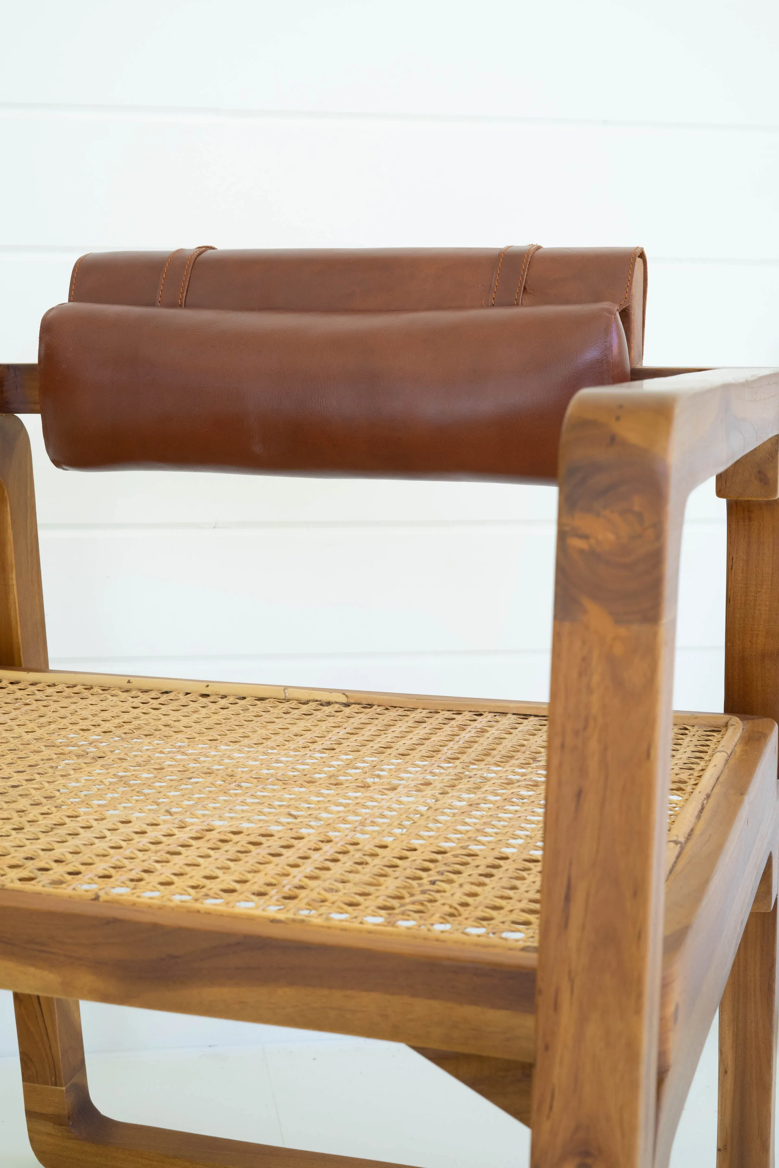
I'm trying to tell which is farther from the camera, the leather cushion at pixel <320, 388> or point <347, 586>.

point <347, 586>

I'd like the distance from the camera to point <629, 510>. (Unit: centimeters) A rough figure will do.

approx. 87 centimeters

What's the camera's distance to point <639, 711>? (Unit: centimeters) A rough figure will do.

approx. 88 centimeters

